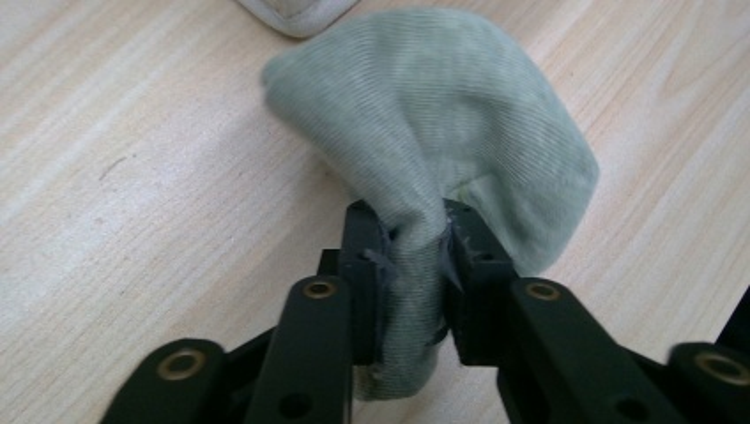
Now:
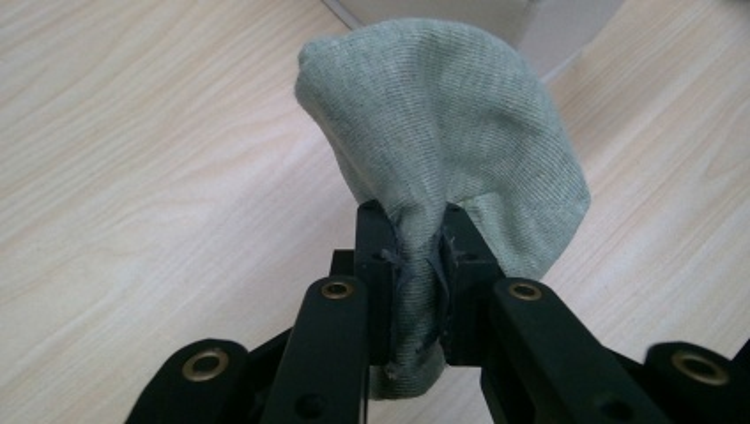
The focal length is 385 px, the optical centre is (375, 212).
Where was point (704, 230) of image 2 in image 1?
[665, 174]
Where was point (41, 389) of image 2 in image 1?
out of view
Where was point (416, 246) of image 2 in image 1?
moved
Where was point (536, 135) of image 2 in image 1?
moved
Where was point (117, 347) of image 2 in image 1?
out of view
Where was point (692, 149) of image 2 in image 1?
[647, 49]
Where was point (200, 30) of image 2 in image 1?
out of view
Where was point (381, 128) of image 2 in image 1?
moved
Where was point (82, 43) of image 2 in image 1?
out of view
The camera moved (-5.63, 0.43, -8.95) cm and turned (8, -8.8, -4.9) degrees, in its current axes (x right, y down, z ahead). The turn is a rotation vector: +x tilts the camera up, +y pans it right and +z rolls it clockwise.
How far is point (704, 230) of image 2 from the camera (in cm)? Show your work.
In image 1: (665, 174)
Lens distortion: small
Without the rotation = (665, 174) rotated by (-8, 8.8, 4.9) degrees = (771, 258)
Parallax in x = 771 − 704 = 67 px
Pixels from centre = 771 − 375 = 396 px
Depth = (focal length × move right − pixels from centre × move ahead) / parallax = (385 × (-5.63) − 396 × (-8.95)) / 67 = (-2167.55 − (-3544.2)) / 67 = 1376.65 / 67 = 20.5 cm
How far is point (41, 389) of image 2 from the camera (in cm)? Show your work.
In image 1: out of view, so can't triangulate
Depth by eye ≈ 18.4 cm
